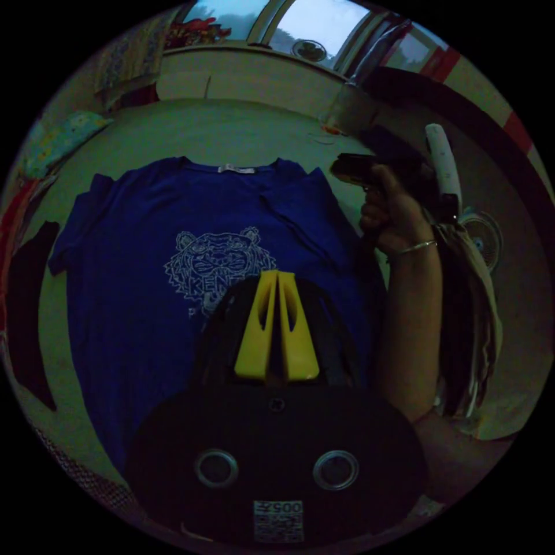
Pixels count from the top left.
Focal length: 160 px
Query: Estimate how far from the lens point (x=355, y=218) is. Give it in inches. A rough figure will do. Digits only.
Result: 21
Query: how far away is point (x=274, y=208) from the camera in this shot
Give it in inches. A rough figure will do. Digits only.
Result: 17
Query: What's the camera depth reading for point (x=160, y=347)? Give it in inches. A rough figure will do. Digits only.
Result: 9
